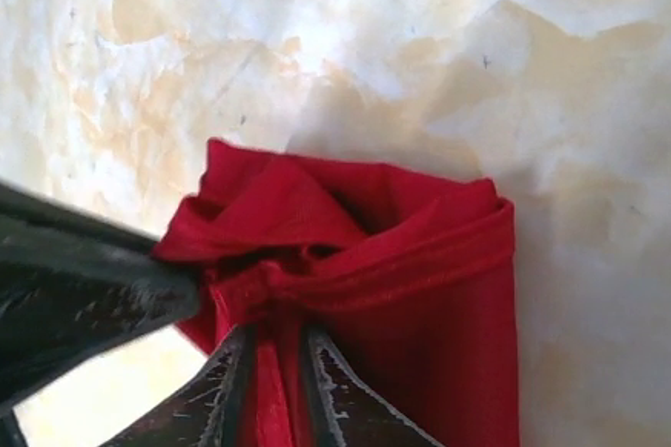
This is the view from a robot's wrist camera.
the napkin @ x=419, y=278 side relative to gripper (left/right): Right.
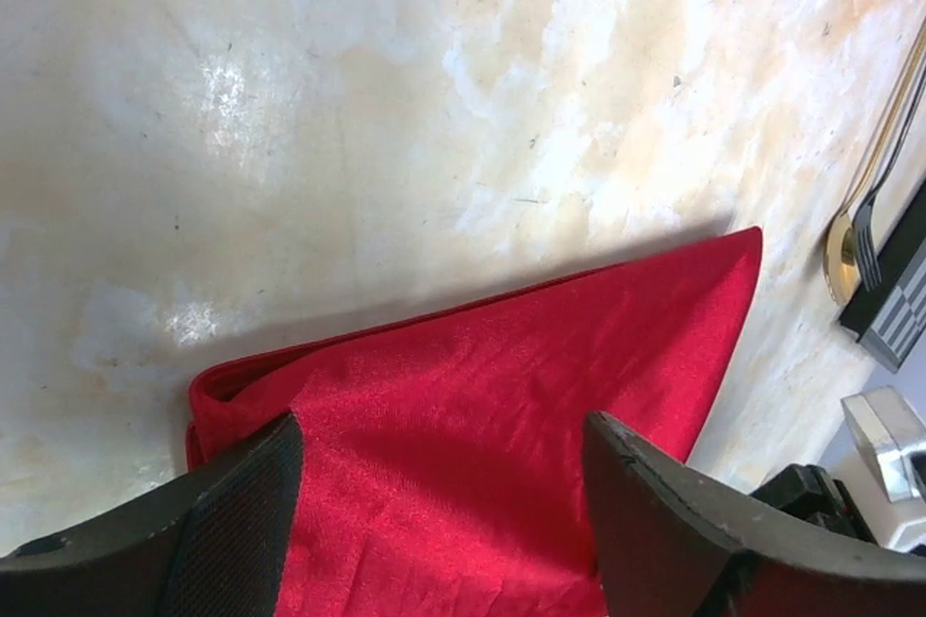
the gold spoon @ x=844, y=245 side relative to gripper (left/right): Right.
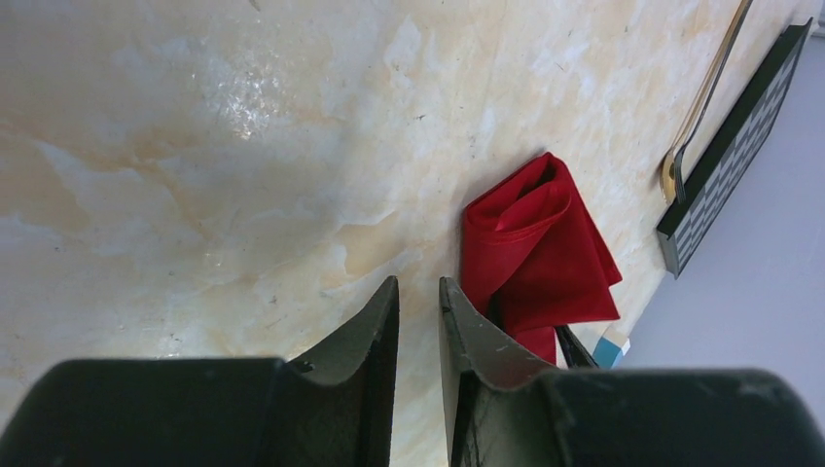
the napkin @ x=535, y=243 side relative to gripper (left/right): Right.
